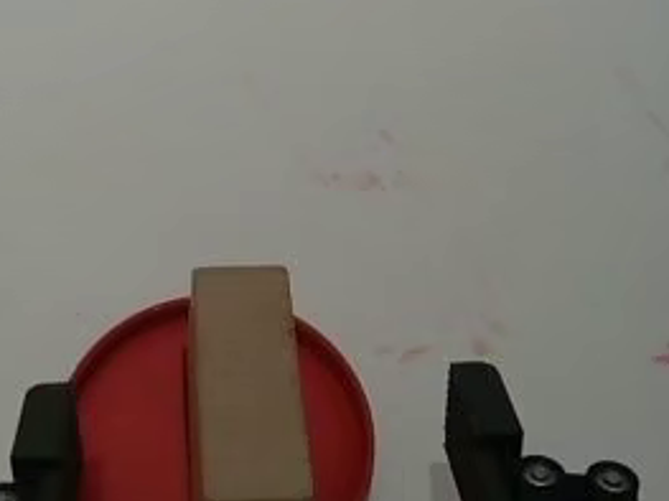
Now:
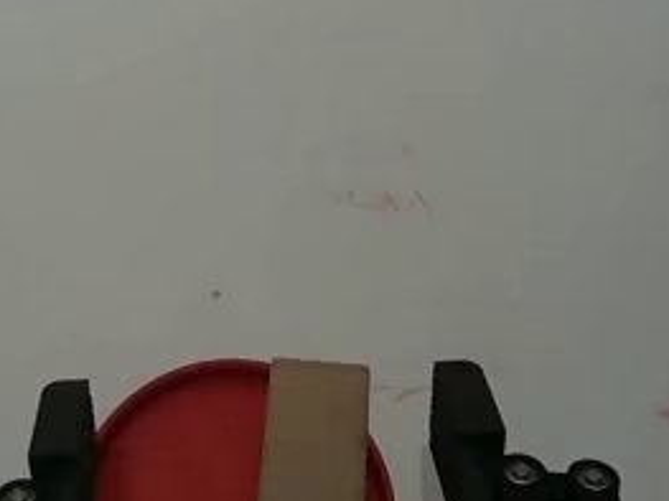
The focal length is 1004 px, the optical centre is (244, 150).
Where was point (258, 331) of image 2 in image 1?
hidden
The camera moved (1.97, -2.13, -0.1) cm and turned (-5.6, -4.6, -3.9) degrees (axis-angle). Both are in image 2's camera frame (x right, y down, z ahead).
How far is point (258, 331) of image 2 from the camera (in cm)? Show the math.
In image 1: hidden, so can't triangulate
Depth by eye ≈ 23.2 cm
